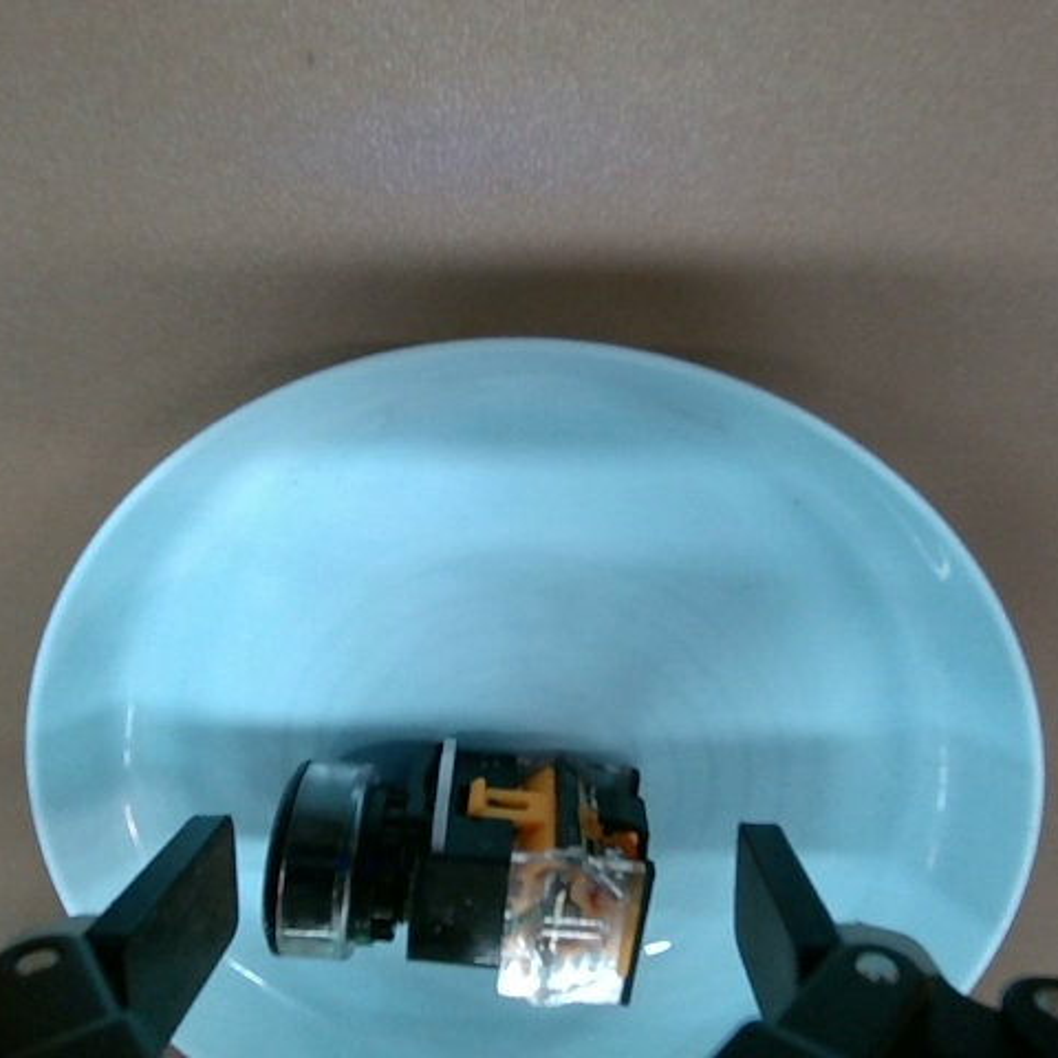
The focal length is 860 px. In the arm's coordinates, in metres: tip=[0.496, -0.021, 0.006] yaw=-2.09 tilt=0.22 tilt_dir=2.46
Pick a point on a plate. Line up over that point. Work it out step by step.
Plate: at (591, 549)
Going straight down, the gripper lands at: (493, 842)
Offset right in the picture: about 0.019 m
Offset up in the picture: about 0.057 m
Picture right, in the arm's axes = (cos(yaw), sin(yaw)) = (cos(-2.09), sin(-2.09)) = (-0.496, -0.868)
Picture up, in the arm's axes = (-sin(yaw), cos(yaw)) = (0.868, -0.496)
Move = offset right * picture right + offset up * picture up = 0.019 * (-0.496, -0.868) + 0.057 * (0.868, -0.496) = (0.040, -0.045) m
Target = tip + move = (0.496, -0.021) + (0.040, -0.045) = (0.536, -0.066) m
Length of the move = sqrt(0.040^2 + (-0.045)^2) = 0.060 m
Lined up to begin with (within 0.02 m)? 0.060 >= 0.02, so no
